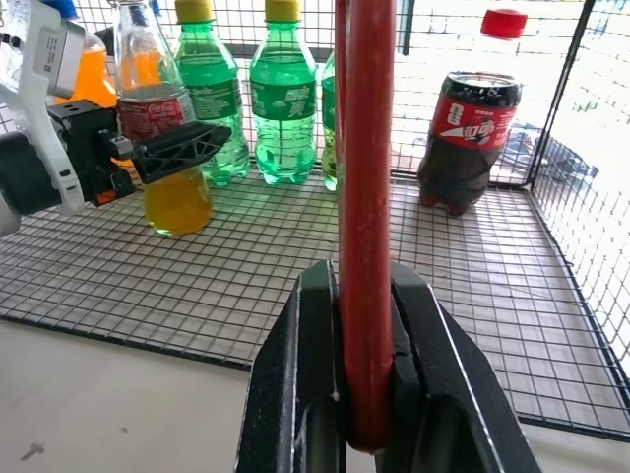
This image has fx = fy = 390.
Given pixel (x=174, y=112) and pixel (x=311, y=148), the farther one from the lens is pixel (x=311, y=148).
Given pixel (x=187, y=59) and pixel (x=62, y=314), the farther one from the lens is pixel (x=187, y=59).
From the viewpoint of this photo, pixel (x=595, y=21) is 30 cm away.
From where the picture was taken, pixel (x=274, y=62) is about 33 cm away.
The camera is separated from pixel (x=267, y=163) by 38 cm.
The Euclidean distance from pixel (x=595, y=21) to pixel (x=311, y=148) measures 25 cm.
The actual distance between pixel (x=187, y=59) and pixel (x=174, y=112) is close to 9 cm.
